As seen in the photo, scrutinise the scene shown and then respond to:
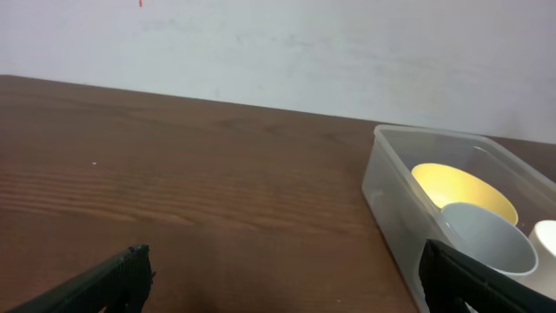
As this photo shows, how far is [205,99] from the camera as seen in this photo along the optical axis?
59.4cm

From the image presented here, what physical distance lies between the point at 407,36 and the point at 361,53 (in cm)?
8.9

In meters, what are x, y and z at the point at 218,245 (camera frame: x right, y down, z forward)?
(-0.065, 0.093, 0.296)

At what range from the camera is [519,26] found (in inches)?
21.16

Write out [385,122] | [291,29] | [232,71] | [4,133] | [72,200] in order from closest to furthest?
[72,200], [4,133], [291,29], [232,71], [385,122]

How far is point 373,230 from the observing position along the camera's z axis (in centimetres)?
35.1

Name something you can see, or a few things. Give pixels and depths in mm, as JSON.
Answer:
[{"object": "grey-blue cup", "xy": [486, 239], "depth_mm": 262}, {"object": "container", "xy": [391, 186], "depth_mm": 319}, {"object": "yellow bowl", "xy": [460, 186], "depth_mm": 362}]

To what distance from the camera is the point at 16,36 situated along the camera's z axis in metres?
0.513

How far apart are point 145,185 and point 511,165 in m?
0.458

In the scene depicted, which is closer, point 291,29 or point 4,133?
point 4,133

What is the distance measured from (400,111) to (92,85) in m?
0.653

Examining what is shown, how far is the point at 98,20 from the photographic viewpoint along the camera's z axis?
19.88 inches

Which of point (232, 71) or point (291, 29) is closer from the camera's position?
point (291, 29)

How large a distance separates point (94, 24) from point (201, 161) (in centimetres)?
34.5

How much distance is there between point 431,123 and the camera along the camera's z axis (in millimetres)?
645

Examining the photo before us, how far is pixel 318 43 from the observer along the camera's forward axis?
543 millimetres

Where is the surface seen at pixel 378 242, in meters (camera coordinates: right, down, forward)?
(0.118, 0.102, 0.337)

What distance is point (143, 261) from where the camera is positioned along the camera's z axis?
9.1 centimetres
